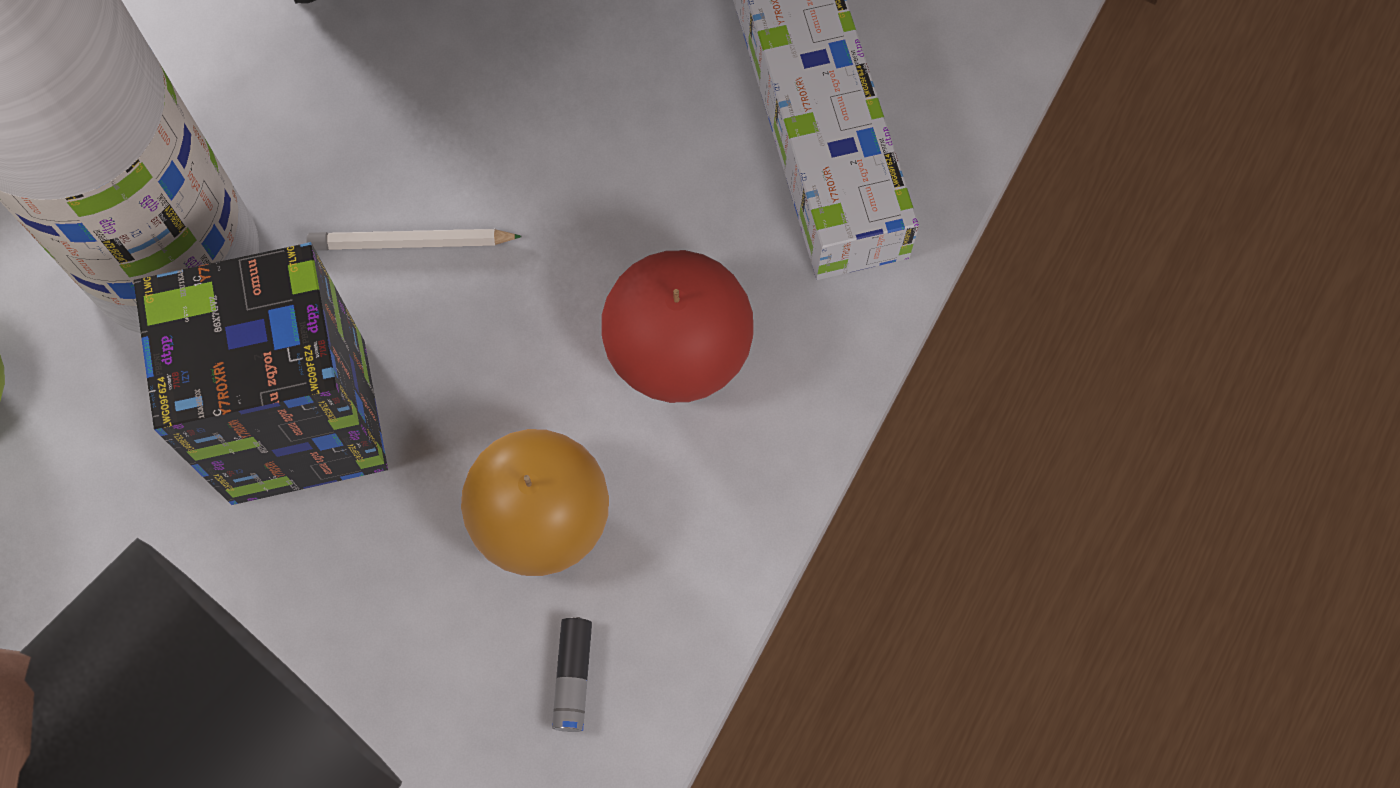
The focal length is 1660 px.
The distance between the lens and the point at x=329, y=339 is 69.3 cm.
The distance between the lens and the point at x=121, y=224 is 70.4 cm.
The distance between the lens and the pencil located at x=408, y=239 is 82.5 cm.
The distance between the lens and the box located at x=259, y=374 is 68.3 cm.
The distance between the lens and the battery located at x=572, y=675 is 74.9 cm.
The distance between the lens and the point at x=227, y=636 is 39.9 cm.
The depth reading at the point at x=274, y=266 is 69.9 cm.
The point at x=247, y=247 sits 81.2 cm from the camera.
